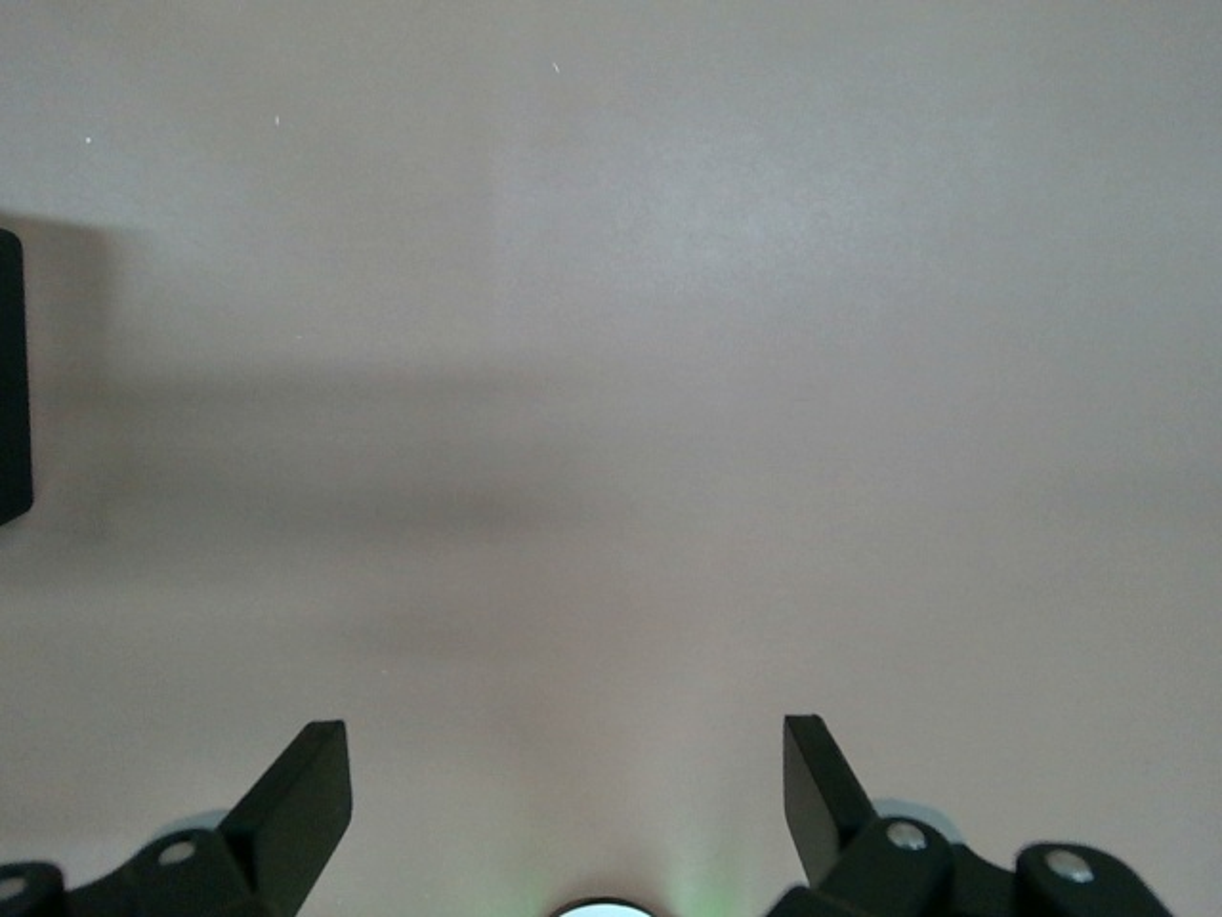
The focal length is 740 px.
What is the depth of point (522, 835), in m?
0.69
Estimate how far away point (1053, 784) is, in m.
0.68
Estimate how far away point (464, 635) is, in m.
0.64
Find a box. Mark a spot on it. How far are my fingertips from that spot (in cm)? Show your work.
Where the fingertips would meet: at (567, 730), depth ≈ 16.4 cm
Box: at (10, 383), depth ≈ 55.9 cm
Ahead = object depth - fingertip depth = 55.9 - 16.4 = 39.5 cm
Right of the fingertips ≈ -45.2 cm
Down from the fingertips ≈ -12.0 cm
Straight-line distance = sqrt(ahead^2 + right^2 + down^2) = sqrt(39.5^2 + (-45.2)^2 + (-12.0)^2) = 61.2 cm
